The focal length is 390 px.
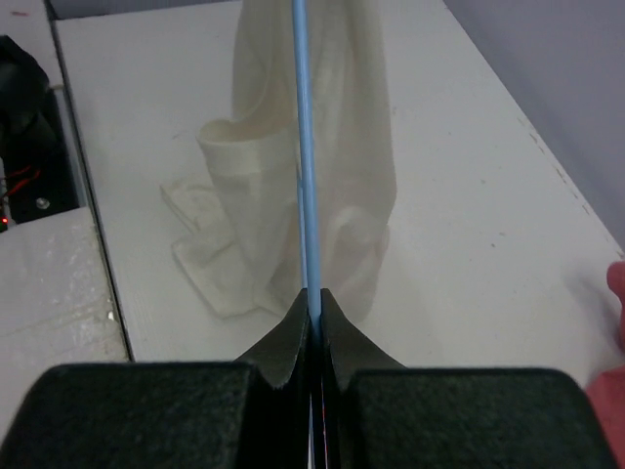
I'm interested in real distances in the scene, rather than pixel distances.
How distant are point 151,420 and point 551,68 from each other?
0.801 m

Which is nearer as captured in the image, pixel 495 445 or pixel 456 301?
pixel 495 445

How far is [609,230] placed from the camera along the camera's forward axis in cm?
61.1

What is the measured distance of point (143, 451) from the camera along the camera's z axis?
2.9cm

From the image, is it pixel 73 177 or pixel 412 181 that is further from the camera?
pixel 412 181

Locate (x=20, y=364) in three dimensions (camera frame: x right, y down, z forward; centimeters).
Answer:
(-31.1, 12.9, 39.3)

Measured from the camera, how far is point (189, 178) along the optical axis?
20.28 inches

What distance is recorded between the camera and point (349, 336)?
0.096 m

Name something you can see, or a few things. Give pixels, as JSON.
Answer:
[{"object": "light-blue wire hanger", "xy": [304, 147]}]

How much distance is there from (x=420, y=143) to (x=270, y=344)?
0.580 m

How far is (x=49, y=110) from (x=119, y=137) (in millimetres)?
94

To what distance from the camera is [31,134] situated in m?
0.443

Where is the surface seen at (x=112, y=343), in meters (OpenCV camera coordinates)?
(-0.227, 0.112, 0.416)

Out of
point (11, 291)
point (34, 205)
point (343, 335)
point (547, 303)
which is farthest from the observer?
point (547, 303)

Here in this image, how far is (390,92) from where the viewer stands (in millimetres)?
649

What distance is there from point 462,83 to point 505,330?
1.449 ft

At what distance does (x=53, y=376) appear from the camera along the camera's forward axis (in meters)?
0.033

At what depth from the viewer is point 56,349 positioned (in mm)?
404
